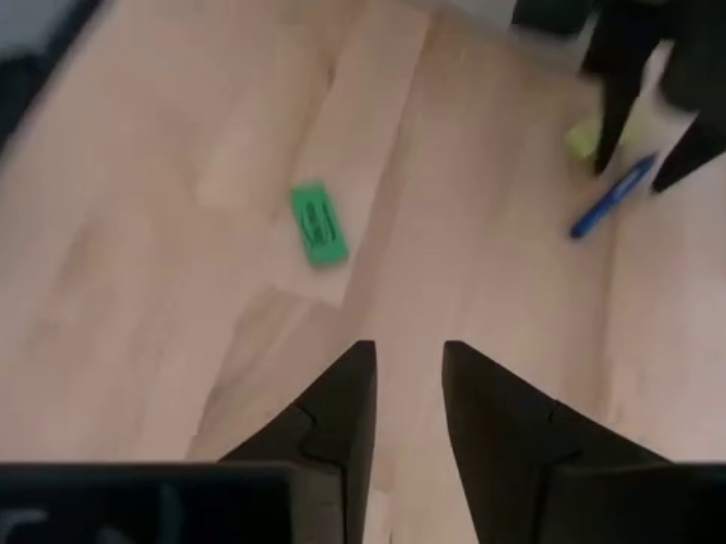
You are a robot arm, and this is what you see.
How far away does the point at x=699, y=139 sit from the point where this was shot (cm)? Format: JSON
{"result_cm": 24.8}
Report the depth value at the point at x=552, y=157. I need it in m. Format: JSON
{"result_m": 0.294}
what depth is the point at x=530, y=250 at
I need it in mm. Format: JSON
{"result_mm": 270}
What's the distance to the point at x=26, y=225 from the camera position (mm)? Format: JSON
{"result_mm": 251}
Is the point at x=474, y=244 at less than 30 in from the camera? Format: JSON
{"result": true}
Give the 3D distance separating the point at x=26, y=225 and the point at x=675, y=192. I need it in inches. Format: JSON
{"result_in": 14.4}
